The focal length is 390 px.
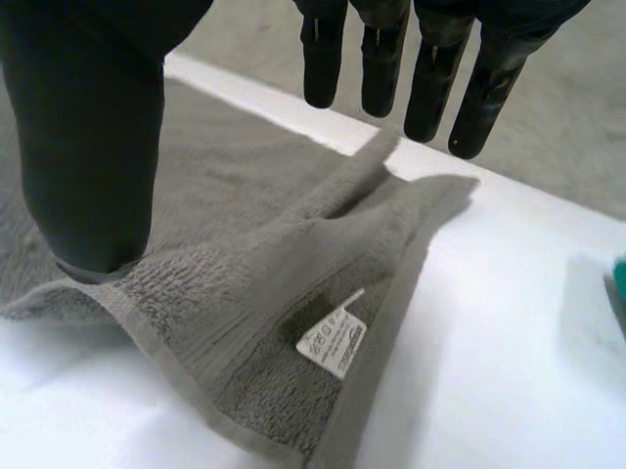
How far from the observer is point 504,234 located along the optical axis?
0.415 m

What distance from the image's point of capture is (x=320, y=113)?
692 millimetres

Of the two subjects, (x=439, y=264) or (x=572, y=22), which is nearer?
(x=439, y=264)

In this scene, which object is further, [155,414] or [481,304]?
[481,304]

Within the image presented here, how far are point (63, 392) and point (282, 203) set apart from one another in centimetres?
23.0

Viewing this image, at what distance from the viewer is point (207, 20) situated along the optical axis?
0.801m

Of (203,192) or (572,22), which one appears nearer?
(203,192)

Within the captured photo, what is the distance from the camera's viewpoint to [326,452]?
0.170 meters

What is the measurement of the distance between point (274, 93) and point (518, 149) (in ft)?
1.469

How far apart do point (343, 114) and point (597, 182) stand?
428mm

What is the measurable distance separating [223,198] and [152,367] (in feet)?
0.599

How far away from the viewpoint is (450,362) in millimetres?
235

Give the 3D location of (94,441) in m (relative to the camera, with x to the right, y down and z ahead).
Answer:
(-0.086, 0.084, 0.152)

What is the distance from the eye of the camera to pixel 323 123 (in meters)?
0.632

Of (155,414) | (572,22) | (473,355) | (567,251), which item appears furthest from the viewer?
(572,22)

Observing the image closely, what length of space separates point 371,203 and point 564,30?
15.94 inches

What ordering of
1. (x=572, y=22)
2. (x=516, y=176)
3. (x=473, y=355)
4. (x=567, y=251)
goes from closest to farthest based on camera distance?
(x=473, y=355) → (x=567, y=251) → (x=572, y=22) → (x=516, y=176)

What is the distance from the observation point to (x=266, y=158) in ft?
1.419

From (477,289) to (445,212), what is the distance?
13.1 centimetres

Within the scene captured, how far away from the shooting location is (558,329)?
0.289 metres

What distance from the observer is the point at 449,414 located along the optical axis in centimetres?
20.3

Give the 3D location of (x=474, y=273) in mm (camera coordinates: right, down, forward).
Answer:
(143, 36, 332)

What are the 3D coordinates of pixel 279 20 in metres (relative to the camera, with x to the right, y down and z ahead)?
(-0.058, -0.402, 0.727)
